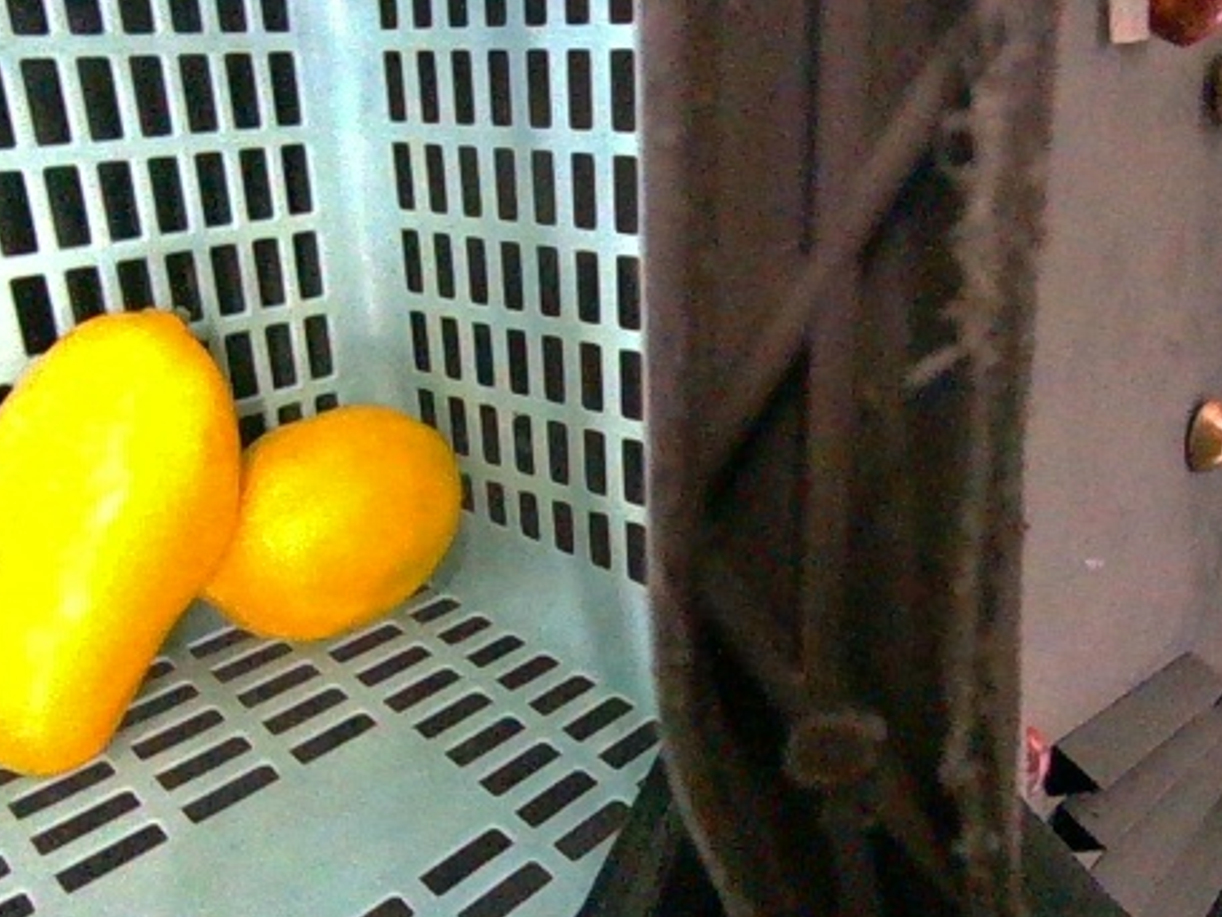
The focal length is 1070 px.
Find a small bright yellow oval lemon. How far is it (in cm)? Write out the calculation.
Location: (338, 521)
Opposite edges: (305, 643), (377, 407)
Span in the image = √((377 - 305)² + (643 - 407)²) = 247 px
Physical span ≈ 7.7 cm
Depth = focal length · physical span / span in the image = 1070 · 7.7 / 247 = 33.4 cm
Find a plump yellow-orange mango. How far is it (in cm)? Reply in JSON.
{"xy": [71, 542], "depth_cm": 26.5}
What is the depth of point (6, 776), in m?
0.286
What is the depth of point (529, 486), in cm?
33.5
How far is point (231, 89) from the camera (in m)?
0.312
